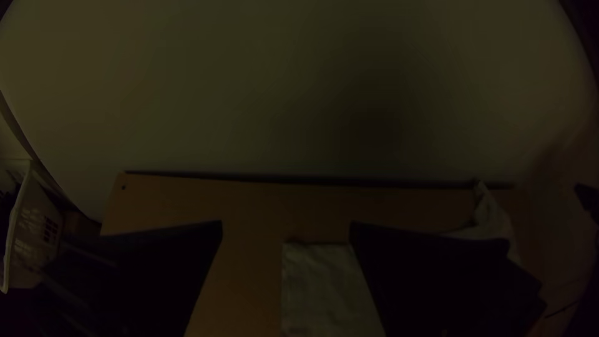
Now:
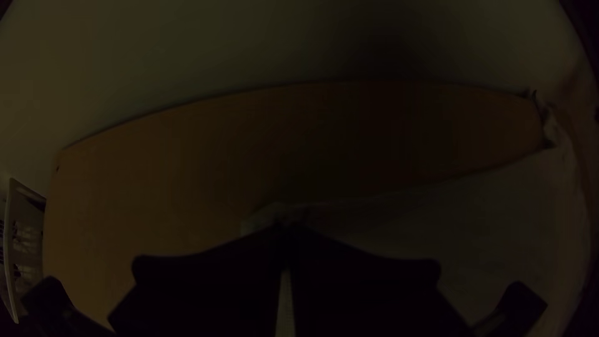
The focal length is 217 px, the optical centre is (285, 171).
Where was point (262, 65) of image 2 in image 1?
[289, 169]
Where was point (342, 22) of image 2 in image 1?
[336, 156]
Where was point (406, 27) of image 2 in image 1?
[370, 159]
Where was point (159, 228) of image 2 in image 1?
[230, 246]
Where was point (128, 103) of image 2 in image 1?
[201, 166]
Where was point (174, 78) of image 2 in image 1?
[238, 163]
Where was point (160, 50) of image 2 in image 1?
[238, 148]
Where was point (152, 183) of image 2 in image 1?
[226, 223]
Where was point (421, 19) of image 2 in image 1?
[381, 154]
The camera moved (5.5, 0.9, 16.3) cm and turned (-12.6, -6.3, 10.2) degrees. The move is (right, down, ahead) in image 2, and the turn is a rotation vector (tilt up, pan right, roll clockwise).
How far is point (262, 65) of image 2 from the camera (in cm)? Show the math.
Match in image 1: (289, 169)
Lens distortion: too large to triangulate
Estimated depth ≈ 16.4 cm
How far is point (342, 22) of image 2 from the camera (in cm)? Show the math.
Match in image 1: (336, 156)
Lens distortion: too large to triangulate
Estimated depth ≈ 13.5 cm
